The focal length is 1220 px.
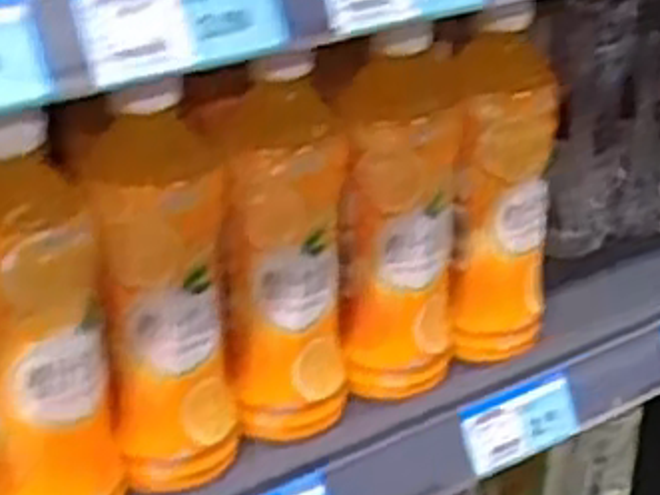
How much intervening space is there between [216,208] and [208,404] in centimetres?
10.3

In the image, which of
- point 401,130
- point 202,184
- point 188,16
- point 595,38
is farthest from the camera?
point 595,38

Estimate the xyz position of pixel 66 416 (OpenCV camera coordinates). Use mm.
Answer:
(-116, 74, 542)

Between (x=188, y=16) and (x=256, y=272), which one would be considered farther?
(x=256, y=272)

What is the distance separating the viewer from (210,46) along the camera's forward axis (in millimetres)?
459

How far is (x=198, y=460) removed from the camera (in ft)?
1.968

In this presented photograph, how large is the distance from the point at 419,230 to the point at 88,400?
0.628 ft

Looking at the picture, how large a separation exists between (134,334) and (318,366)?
0.105 metres

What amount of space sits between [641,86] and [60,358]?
432 millimetres

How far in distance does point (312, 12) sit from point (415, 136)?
0.446ft

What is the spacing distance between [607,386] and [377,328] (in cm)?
15.5

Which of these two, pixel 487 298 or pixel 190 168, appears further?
pixel 487 298

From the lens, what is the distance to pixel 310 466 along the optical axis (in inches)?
24.94

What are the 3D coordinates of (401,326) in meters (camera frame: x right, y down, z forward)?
(0.039, 0.043, 0.658)

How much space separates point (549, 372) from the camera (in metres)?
0.709

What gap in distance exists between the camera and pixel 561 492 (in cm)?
80.8

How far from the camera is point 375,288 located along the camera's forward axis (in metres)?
0.654

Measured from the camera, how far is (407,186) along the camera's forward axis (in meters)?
0.614

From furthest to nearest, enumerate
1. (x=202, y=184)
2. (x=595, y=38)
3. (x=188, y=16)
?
(x=595, y=38) > (x=202, y=184) > (x=188, y=16)

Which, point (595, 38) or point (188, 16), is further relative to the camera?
point (595, 38)

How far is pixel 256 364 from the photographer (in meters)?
0.622

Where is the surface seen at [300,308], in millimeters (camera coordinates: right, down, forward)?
(-15, 30, 612)

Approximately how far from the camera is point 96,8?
0.437m
